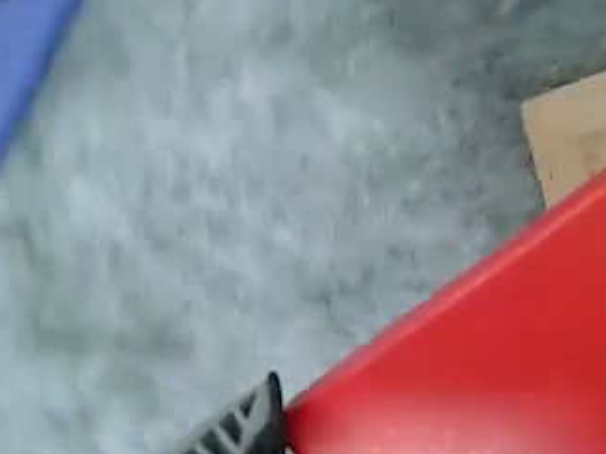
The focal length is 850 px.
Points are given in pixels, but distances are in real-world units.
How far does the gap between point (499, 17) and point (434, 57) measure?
1.6cm

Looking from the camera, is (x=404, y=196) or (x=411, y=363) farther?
(x=404, y=196)

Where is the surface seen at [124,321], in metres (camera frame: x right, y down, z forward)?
(-0.041, 0.022, 0.203)

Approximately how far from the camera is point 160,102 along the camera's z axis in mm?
189

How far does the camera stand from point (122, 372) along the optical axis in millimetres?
207

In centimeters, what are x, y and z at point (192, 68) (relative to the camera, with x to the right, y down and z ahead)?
(-2.3, -3.3, 18.6)

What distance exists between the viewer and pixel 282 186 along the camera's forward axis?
0.191m

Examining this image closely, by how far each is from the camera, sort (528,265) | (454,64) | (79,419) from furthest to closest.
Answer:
(79,419) > (454,64) > (528,265)

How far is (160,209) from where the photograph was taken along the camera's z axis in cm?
19.5

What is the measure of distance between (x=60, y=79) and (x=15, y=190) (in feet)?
0.089

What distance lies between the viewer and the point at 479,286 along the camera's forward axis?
109 mm

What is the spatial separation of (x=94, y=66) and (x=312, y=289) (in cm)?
6.6

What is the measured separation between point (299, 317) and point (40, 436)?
0.235ft

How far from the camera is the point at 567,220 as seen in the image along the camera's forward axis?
0.344ft

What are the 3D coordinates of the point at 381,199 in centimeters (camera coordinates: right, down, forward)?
(1.8, -0.6, 19.0)

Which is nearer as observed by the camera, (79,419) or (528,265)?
(528,265)

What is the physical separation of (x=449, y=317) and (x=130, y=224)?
0.105m

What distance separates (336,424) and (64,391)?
4.41 inches

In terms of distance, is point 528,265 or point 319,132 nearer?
point 528,265

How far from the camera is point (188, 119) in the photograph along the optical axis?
0.620 feet

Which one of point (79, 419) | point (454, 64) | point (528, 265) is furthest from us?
point (79, 419)

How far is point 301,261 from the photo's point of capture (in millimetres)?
195

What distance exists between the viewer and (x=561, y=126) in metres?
0.174
